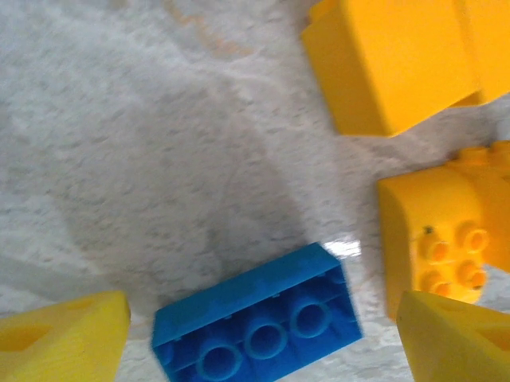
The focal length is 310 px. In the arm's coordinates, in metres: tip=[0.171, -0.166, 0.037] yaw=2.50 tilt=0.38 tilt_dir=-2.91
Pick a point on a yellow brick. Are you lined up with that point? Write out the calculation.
Yellow brick: at (434, 238)
Going straight down, the gripper lands at: (257, 296)
Offset right in the picture: about 0.064 m
Offset up in the picture: about 0.016 m
Picture right, in the arm's axes = (cos(yaw), sin(yaw)) = (cos(2.50), sin(2.50)) = (-0.801, 0.598)
Picture up, in the arm's axes = (-sin(yaw), cos(yaw)) = (-0.598, -0.801)
Move = offset right * picture right + offset up * picture up = 0.064 * (-0.801, 0.598) + 0.016 * (-0.598, -0.801) = (-0.061, 0.025) m
Target = tip + move = (0.171, -0.166) + (-0.061, 0.025) = (0.110, -0.141) m
Length of the move = sqrt((-0.061)^2 + 0.025^2) = 0.066 m
Lined up (within 0.02 m)? 0.066 >= 0.02, so no
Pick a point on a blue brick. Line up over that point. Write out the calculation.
Blue brick: at (255, 326)
Going straight down, the gripper lands at: (257, 296)
Offset right in the picture: about -0.002 m
Offset up in the picture: about -0.008 m
Picture right, in the arm's axes = (cos(yaw), sin(yaw)) = (cos(2.50), sin(2.50)) = (-0.801, 0.598)
Picture up, in the arm's axes = (-sin(yaw), cos(yaw)) = (-0.598, -0.801)
Move = offset right * picture right + offset up * picture up = -0.002 * (-0.801, 0.598) + (-0.008) * (-0.598, -0.801) = (0.006, 0.005) m
Target = tip + move = (0.171, -0.166) + (0.006, 0.005) = (0.177, -0.161) m
Length of the move = sqrt(0.006^2 + 0.005^2) = 0.008 m
Lined up to begin with (within 0.02 m)? 0.008 < 0.02, so yes
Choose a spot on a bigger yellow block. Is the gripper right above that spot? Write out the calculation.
Bigger yellow block: at (391, 64)
Going straight down, the gripper lands at: (257, 296)
Offset right in the picture: about 0.033 m
Offset up in the picture: about 0.070 m
Picture right, in the arm's axes = (cos(yaw), sin(yaw)) = (cos(2.50), sin(2.50)) = (-0.801, 0.598)
Picture up, in the arm's axes = (-sin(yaw), cos(yaw)) = (-0.598, -0.801)
Move = offset right * picture right + offset up * picture up = 0.033 * (-0.801, 0.598) + 0.070 * (-0.598, -0.801) = (-0.068, -0.036) m
Target = tip + move = (0.171, -0.166) + (-0.068, -0.036) = (0.103, -0.202) m
Length of the move = sqrt((-0.068)^2 + (-0.036)^2) = 0.077 m
Lined up (within 0.02 m)? 0.077 >= 0.02, so no
